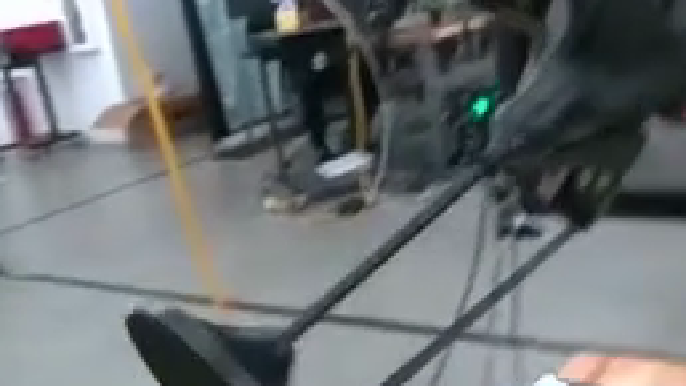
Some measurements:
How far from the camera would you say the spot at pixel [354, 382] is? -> 110.4 in
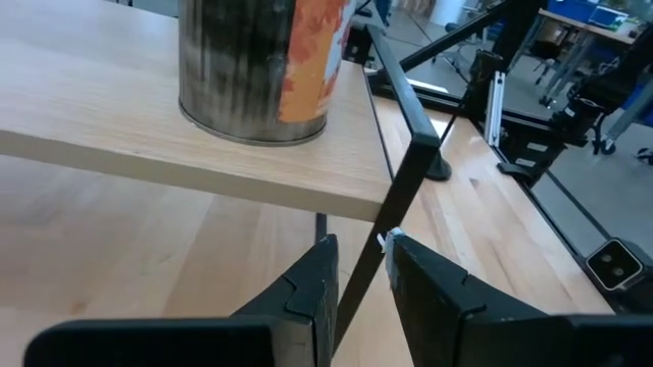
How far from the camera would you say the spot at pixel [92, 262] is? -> 9.4 in
